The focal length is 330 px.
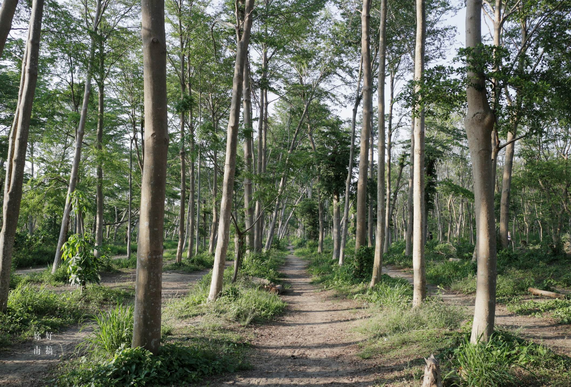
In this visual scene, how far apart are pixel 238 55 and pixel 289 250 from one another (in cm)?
2843

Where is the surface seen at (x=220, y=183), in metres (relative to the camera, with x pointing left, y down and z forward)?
(6.59, -0.98, 33.22)

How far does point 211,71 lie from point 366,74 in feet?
28.1

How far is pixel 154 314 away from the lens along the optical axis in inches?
157

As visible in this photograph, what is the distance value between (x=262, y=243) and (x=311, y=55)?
49.9ft

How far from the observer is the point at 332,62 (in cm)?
1755

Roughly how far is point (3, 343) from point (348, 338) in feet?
17.9

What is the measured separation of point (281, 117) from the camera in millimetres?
25172

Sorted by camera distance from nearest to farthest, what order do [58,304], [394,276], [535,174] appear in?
1. [58,304]
2. [394,276]
3. [535,174]

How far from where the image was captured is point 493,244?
4109 mm

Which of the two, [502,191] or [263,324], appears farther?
[502,191]

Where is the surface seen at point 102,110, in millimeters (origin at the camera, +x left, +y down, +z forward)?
(7558, -3436, 13492)

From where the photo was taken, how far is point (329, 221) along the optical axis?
38.4 m

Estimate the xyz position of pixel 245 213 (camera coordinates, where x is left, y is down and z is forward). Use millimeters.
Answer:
(1666, 808, 13461)

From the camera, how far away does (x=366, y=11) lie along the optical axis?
34.4 feet

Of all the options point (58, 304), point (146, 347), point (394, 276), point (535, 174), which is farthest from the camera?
point (535, 174)

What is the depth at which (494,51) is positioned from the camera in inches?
174

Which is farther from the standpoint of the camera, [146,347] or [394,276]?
[394,276]

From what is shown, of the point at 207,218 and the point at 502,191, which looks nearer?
the point at 502,191

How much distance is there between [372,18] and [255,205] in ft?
34.6

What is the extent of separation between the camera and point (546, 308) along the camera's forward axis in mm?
7285

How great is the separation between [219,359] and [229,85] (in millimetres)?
14166

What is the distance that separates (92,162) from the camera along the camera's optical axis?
12906 millimetres
